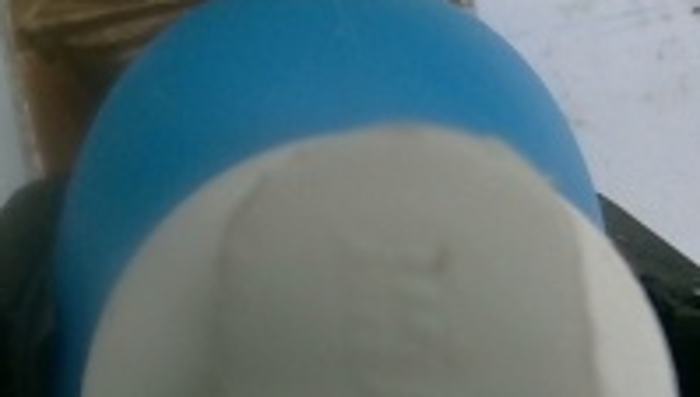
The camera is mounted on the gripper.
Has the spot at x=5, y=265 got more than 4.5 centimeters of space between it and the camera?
Yes.

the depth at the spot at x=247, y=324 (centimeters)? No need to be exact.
6 centimeters.

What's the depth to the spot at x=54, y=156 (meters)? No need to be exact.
0.17 meters.

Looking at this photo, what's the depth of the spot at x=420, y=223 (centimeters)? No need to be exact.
6 centimeters.

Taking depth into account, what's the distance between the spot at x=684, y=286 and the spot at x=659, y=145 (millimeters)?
279 millimeters.

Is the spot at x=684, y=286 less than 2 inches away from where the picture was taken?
No.

